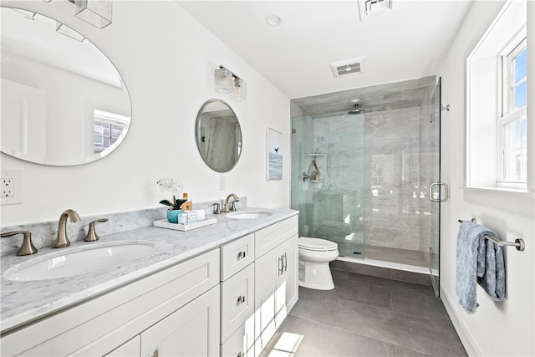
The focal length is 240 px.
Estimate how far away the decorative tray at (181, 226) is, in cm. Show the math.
Edges: (153, 225), (216, 223)
Real span ≈ 35.3 cm
Apparent span = √((216 - 153)² + (225 - 223)²) = 63 px
Depth = focal length × real span / apparent span = 240 × 35.3 / 63 = 134.5 cm
